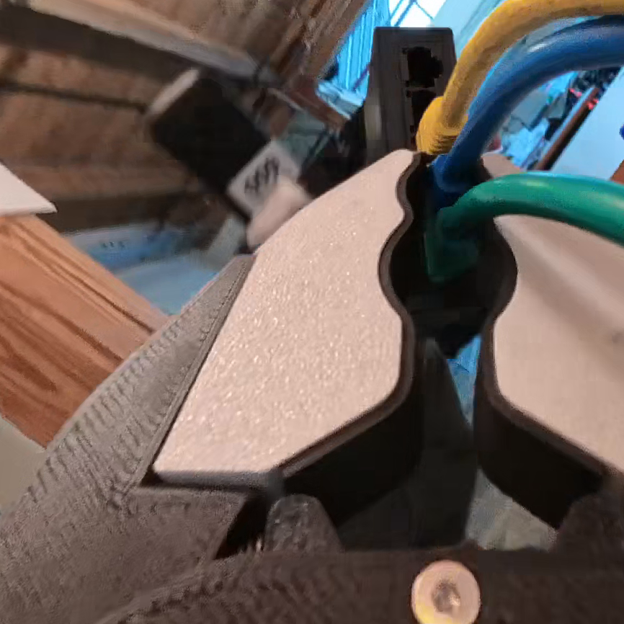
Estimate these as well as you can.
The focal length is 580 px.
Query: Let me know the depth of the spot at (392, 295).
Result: That's 0.088 m.
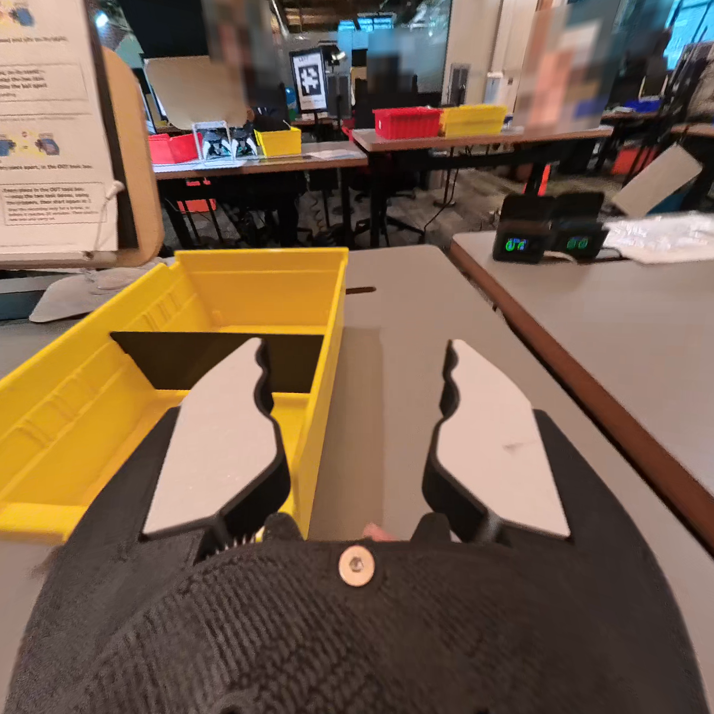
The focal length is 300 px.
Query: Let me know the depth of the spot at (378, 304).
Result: That's 0.451 m.
